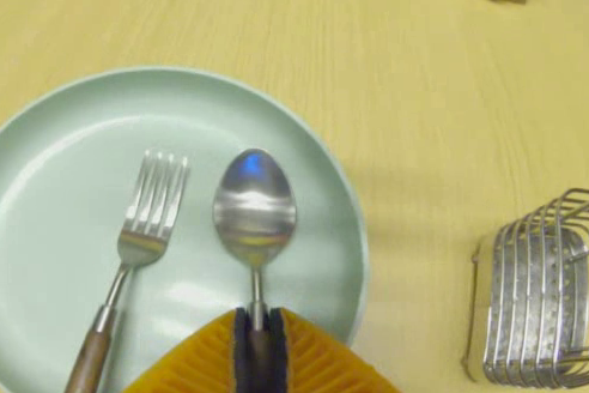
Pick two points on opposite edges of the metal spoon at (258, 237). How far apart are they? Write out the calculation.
Actual size ≈ 3.2 cm
Edge pixels: (228, 249), (295, 224)
Size in the image = √((295 − 228)² + (249 − 224)²) = 72 px
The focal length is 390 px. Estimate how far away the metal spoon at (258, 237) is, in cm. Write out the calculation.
Depth = focal length × actual size ÷ size in the image = 390 × 3.2 ÷ 72 = 17.3 cm
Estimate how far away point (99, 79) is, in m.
0.185
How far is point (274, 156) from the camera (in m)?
0.188
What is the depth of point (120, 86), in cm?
19.0
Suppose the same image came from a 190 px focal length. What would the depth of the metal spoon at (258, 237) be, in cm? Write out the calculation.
Depth = focal length × actual size ÷ size in the image = 190 × 3.2 ÷ 72 = 8.4 cm
